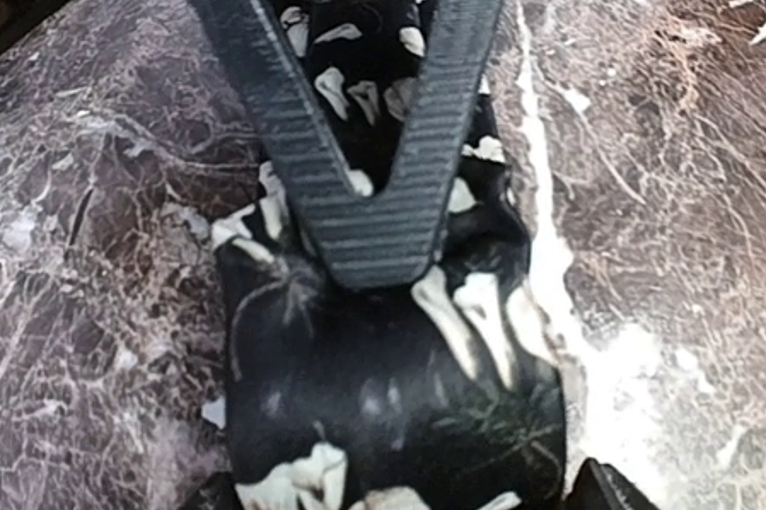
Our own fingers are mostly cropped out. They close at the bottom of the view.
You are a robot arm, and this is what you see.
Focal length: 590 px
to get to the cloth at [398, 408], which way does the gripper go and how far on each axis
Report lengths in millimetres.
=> left: 3, then up: 26, then back: 2
